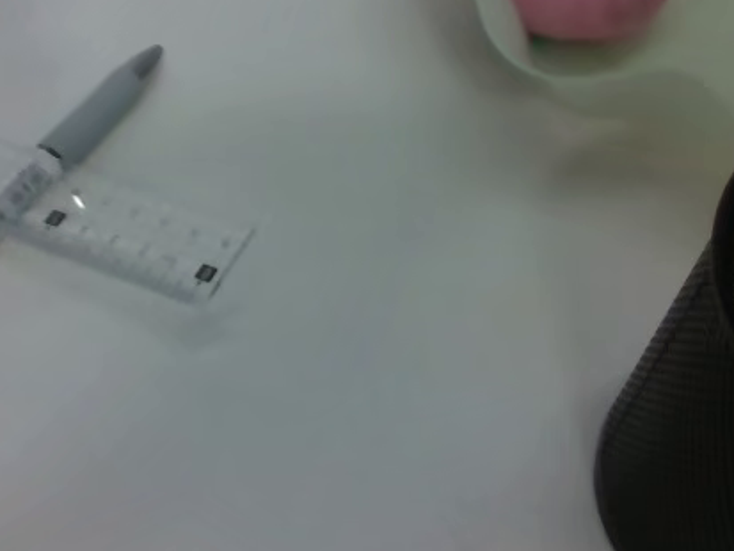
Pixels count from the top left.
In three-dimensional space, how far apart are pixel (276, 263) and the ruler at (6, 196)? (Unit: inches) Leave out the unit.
3.1
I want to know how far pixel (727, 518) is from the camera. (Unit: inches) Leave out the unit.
8.7
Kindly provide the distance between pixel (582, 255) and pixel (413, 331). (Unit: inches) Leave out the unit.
2.2
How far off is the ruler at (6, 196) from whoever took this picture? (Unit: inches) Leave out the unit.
12.0
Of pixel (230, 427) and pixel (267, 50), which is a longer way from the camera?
pixel (267, 50)
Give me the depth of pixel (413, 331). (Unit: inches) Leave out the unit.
11.9
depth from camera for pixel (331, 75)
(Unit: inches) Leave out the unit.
13.9
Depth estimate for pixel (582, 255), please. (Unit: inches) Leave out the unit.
12.5
